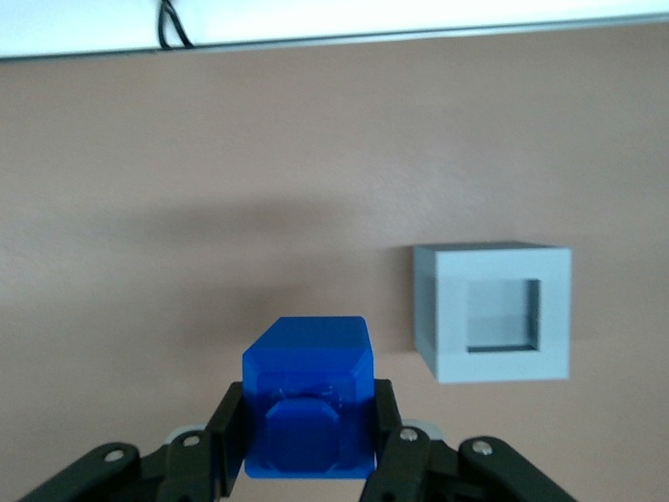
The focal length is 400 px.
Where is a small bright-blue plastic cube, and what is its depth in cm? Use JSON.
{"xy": [310, 395], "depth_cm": 13.0}
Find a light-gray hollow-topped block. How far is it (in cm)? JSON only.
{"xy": [491, 310], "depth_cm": 27.7}
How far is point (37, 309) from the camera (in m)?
0.340
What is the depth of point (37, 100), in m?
0.332
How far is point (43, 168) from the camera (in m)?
0.334
